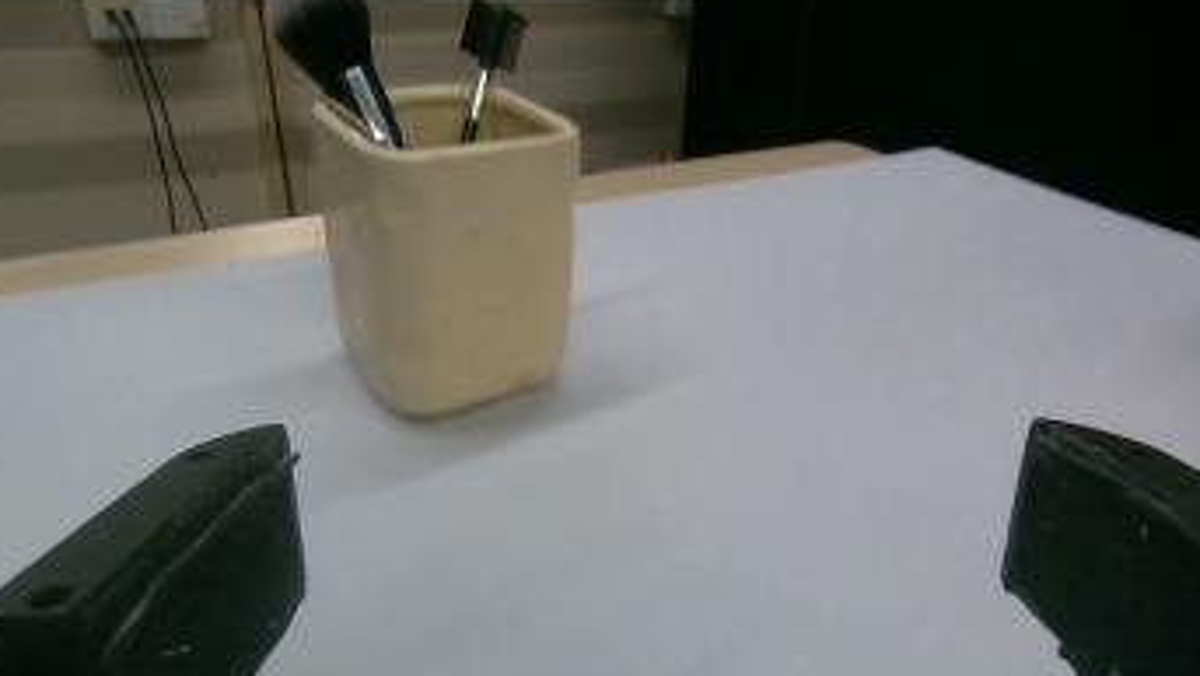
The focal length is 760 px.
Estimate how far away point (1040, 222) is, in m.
0.541
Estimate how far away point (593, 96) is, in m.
1.742
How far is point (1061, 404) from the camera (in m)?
0.348
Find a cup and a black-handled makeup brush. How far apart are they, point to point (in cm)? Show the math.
Cup: pixel (449, 250), depth ≈ 26.0 cm
Black-handled makeup brush: pixel (334, 61), depth ≈ 27.1 cm
Offset across the image ≈ 8.3 cm
Depth offset = 27.1 − 26.0 = 1.1 cm
Total distance = √(offset across the image² + depth offset²) = √(8.3² + 1.1²) = 8.4 cm
